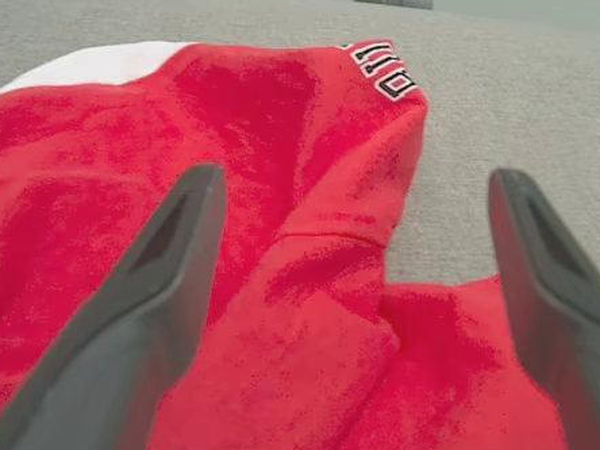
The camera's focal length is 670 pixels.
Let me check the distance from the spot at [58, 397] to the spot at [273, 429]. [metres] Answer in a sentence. The real-world distance between the spot at [58, 397] and the spot at [273, 429] is approximately 0.106 meters.
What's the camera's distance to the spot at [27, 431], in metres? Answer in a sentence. In camera coordinates, the spot at [27, 431] has a depth of 0.067 meters.
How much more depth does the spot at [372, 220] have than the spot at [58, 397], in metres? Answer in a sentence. The distance from the camera to the spot at [372, 220] minus the distance to the spot at [58, 397] comes out to 0.133 meters.
